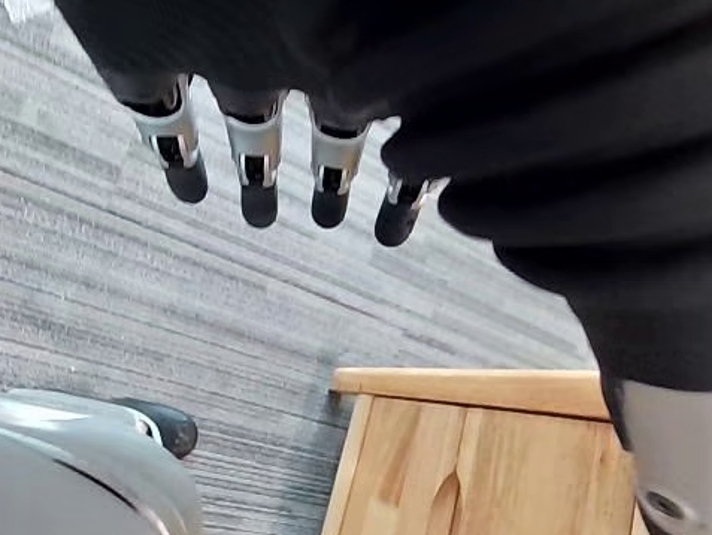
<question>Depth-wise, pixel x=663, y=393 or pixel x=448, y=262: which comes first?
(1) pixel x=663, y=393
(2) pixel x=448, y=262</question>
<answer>1</answer>
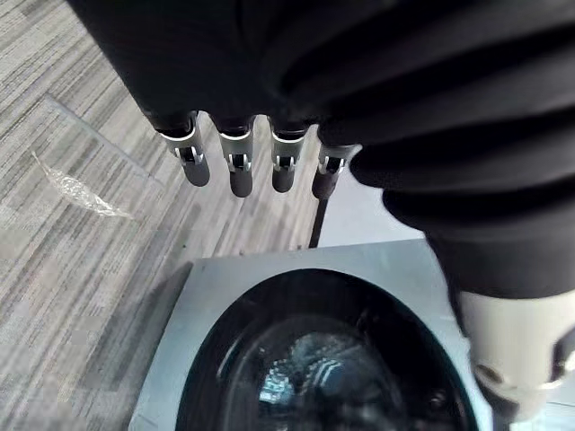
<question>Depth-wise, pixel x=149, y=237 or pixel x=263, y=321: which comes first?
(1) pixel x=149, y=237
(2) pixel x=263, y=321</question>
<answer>2</answer>
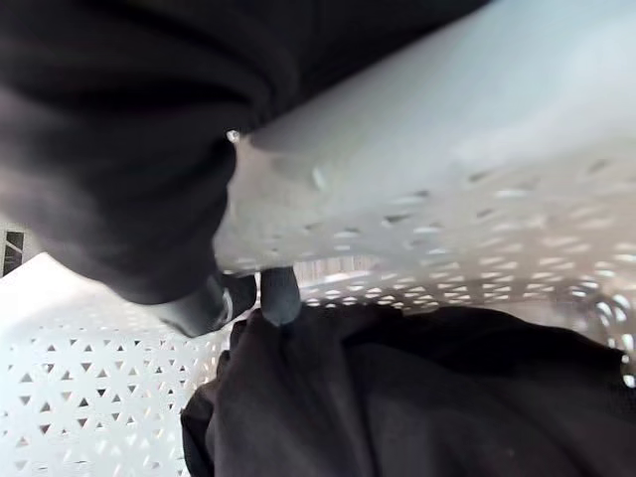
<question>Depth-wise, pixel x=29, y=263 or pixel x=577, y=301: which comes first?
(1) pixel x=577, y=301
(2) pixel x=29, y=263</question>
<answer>2</answer>
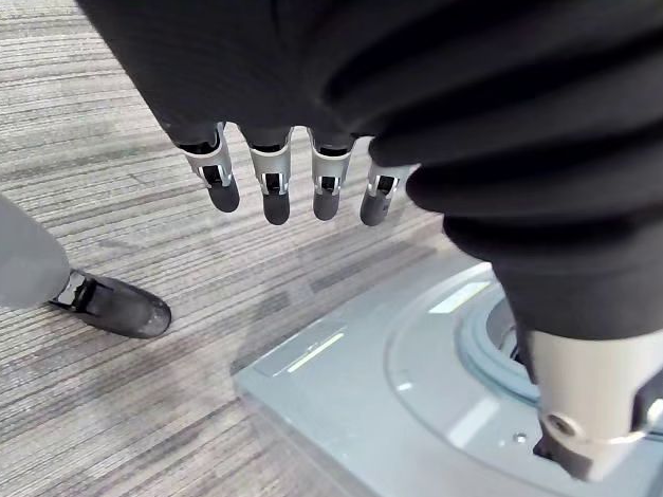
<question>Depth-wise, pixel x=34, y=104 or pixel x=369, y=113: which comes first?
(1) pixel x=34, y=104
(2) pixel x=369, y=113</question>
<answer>2</answer>
